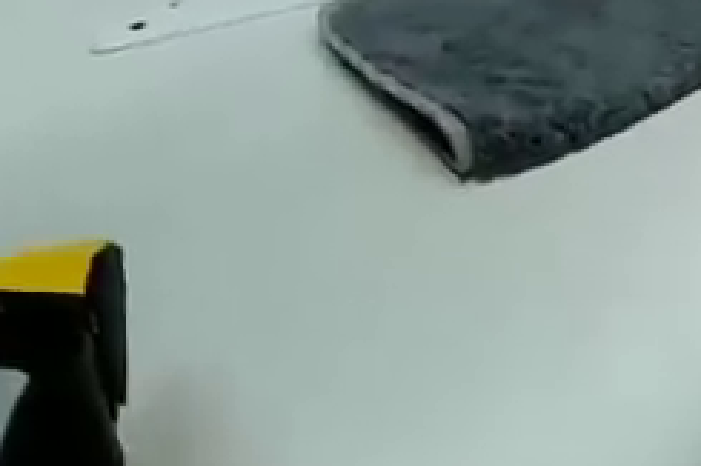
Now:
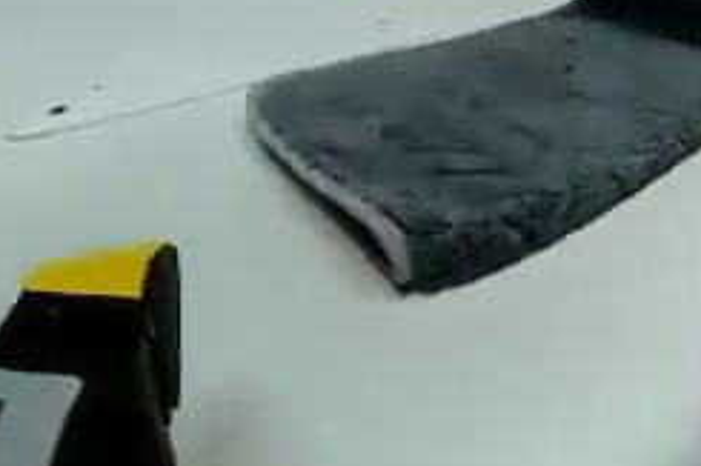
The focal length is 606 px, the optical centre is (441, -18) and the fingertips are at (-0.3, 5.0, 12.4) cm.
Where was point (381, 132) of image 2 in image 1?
[443, 47]
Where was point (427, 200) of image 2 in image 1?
[484, 102]
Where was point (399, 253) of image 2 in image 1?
[461, 143]
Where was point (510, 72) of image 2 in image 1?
[556, 1]
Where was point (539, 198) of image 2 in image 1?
[578, 106]
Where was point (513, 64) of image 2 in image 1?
out of view
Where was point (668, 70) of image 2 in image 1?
[697, 9]
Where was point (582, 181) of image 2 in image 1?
[614, 95]
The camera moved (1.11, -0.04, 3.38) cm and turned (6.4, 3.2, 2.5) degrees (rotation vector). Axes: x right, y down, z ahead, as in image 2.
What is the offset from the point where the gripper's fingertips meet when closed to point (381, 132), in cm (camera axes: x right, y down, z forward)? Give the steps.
Match in image 1: (443, 47)
Lens distortion: small
With the camera's turn undone = (443, 47) rotated by (-6.4, -3.2, -2.5) degrees = (413, 117)
Parallax in x = 413 - 381 = 32 px
Pixels from centre = 413 - 441 = -28 px
Depth = (focal length * move right - pixels from centre * move ahead) / parallax = (606 * 1.11 - (-28) * 3.38) / 32 = (672.66 - (-94.64)) / 32 = 767.3 / 32 = 24.0 cm
Right of the camera ≈ -2.4 cm
Down from the camera ≈ 6.1 cm
From the fingertips = (right, down, depth) - fingertips = (-2.4, 6.1, 24.0) - (-0.3, 5.0, 12.4) = (-2.1, 1.1, 11.6) cm
Between the fingers? no
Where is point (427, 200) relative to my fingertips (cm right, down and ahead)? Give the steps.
Match in image 1: (484, 102)
Lens distortion: small
With the camera's turn undone = (484, 102) rotated by (-6.4, -3.2, -2.5) degrees = (458, 172)
Parallax in x = 458 - 427 = 31 px
Pixels from centre = 458 - 441 = 17 px
Depth = (focal length * move right - pixels from centre * move ahead) / parallax = (606 * 1.11 - 17 * 3.38) / 31 = (672.66 - 57.46) / 31 = 615.2 / 31 = 19.8 cm
Right of the camera ≈ -0.5 cm
Down from the camera ≈ 7.5 cm
From the fingertips = (right, down, depth) - fingertips = (-0.5, 7.5, 19.8) - (-0.3, 5.0, 12.4) = (-0.2, 2.5, 7.4) cm
Between the fingers? no
